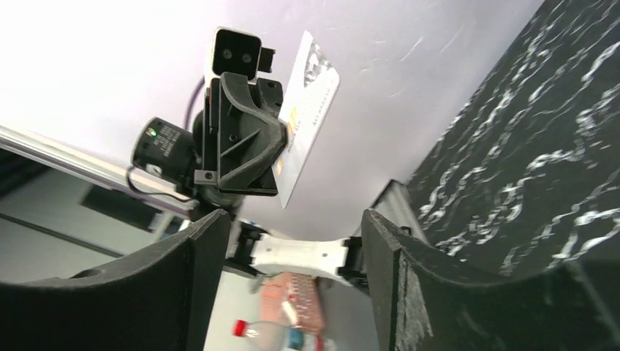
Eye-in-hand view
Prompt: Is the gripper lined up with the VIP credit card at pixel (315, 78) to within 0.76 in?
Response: No.

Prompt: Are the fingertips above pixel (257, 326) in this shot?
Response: Yes.

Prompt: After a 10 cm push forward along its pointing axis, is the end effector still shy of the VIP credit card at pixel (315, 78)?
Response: No.

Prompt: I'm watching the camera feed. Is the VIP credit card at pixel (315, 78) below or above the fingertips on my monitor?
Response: Above.

